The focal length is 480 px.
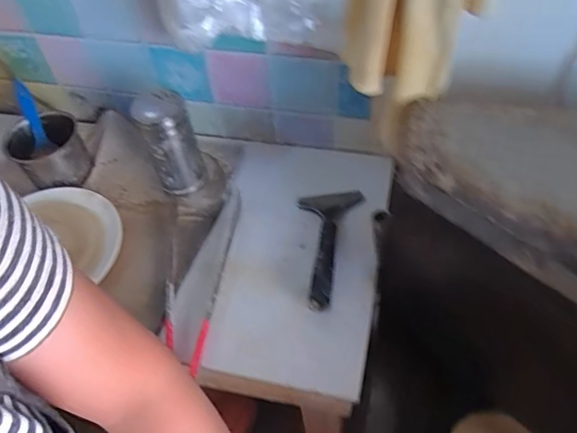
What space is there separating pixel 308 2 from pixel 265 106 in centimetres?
25.6

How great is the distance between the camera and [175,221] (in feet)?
2.467

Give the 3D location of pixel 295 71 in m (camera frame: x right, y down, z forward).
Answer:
(0.010, -0.222, 0.734)

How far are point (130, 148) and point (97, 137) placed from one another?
0.066 meters

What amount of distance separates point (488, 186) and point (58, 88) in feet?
2.558

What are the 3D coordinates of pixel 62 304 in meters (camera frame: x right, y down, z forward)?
(-0.140, 0.055, 0.298)

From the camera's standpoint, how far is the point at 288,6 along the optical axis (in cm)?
58.1

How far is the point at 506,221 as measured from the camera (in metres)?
0.427

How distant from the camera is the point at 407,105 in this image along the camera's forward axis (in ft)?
1.806

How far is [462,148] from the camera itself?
1.638 ft

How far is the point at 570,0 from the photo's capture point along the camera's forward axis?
55.4 centimetres

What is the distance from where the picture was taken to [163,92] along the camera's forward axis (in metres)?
0.694

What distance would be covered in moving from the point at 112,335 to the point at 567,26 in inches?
24.02

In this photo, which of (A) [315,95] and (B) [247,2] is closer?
(B) [247,2]

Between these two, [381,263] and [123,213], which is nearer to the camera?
[381,263]

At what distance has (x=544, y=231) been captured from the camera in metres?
0.419

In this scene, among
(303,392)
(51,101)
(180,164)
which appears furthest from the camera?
(51,101)

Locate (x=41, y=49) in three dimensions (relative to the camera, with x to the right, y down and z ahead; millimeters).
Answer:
(-427, -288, 830)

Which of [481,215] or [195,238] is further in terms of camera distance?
[195,238]

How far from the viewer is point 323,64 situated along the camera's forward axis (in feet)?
2.312

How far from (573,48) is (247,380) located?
1.914ft

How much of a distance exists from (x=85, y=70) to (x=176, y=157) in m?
0.292

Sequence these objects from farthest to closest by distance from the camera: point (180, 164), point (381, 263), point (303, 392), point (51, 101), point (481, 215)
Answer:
point (51, 101), point (180, 164), point (381, 263), point (303, 392), point (481, 215)
